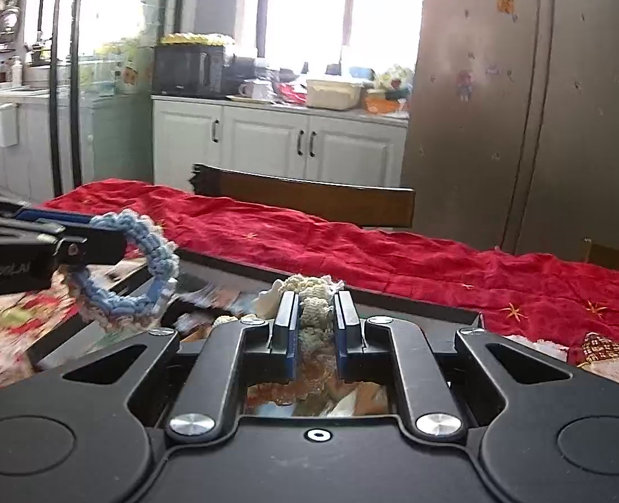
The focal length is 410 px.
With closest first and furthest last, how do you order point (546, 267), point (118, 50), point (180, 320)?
point (180, 320), point (546, 267), point (118, 50)

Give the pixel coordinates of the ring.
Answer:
(133, 262)

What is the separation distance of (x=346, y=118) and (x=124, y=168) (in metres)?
1.263

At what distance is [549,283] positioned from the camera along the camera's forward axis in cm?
48.1

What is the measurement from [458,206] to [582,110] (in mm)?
539

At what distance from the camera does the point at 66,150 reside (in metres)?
1.731

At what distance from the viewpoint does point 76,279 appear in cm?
17.2

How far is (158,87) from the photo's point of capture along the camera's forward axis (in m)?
2.038

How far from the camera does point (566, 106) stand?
1098 millimetres

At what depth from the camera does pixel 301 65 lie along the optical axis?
83.06 inches

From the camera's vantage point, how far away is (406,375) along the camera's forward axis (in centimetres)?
7.4

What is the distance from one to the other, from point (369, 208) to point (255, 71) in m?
1.616

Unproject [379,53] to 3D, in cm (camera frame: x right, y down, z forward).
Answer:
(35.7, -100.5, 195.9)

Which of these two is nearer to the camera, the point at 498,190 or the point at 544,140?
the point at 544,140

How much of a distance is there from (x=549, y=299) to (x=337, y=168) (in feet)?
4.714

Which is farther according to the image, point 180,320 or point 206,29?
point 206,29

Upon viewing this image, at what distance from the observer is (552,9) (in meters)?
0.992

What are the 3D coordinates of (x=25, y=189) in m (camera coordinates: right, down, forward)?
(-1.960, -0.363, 2.399)
